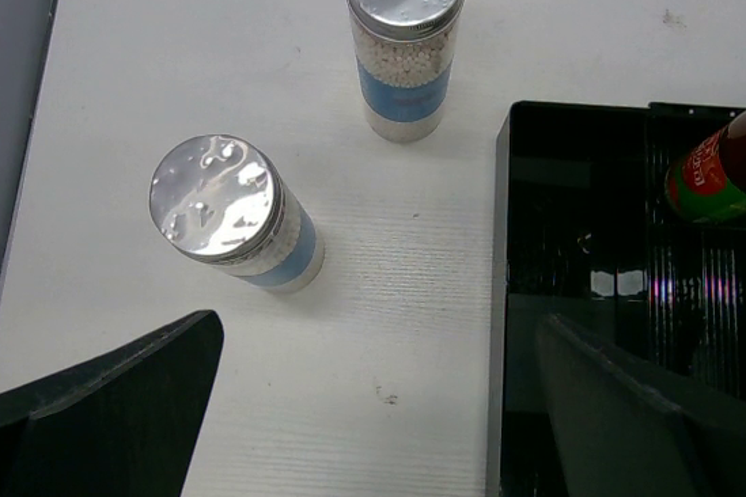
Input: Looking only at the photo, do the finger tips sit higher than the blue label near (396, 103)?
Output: No
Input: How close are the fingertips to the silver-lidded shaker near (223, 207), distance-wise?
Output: 4.6 inches
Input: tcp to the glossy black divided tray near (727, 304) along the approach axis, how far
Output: 5.0 inches
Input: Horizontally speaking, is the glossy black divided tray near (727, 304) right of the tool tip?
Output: Yes
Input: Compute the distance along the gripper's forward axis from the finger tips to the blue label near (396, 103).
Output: 7.9 inches
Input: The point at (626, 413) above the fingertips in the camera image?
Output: No
